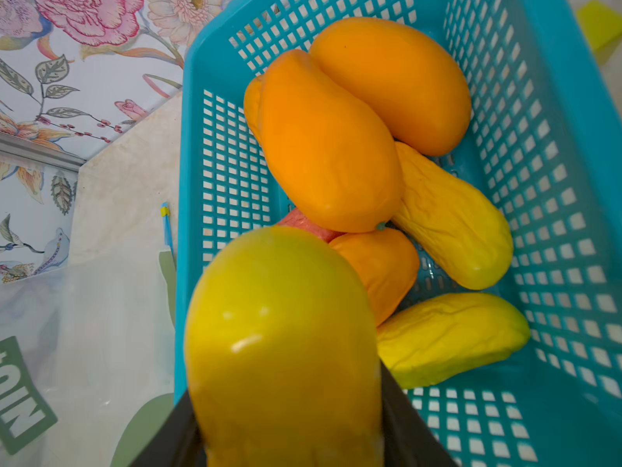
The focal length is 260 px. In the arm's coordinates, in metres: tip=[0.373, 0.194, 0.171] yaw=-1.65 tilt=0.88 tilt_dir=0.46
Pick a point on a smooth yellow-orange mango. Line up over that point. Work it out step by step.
Smooth yellow-orange mango: at (281, 343)
Where the gripper would land: (385, 337)
Error right in the picture: about 0.018 m, ignoring height (the point only appears left of the landing spot because of the viewpoint)
Error up in the picture: about 0.015 m, ignoring height (the point only appears below the landing spot because of the viewpoint)
Picture right, in the arm's axes = (cos(yaw), sin(yaw)) = (cos(-1.65), sin(-1.65)) = (-0.079, -0.997)
Picture up, in the arm's axes = (-sin(yaw), cos(yaw)) = (0.997, -0.079)
Move = error right * picture right + error up * picture up = 0.018 * (-0.079, -0.997) + 0.015 * (0.997, -0.079) = (0.014, -0.019) m
New position = tip + move = (0.373, 0.194) + (0.014, -0.019) = (0.387, 0.175) m
Distance to move = sqrt(0.014^2 + (-0.019)^2) = 0.024 m
Lined up before the move (within 0.02 m)? 0.024 >= 0.02, so no
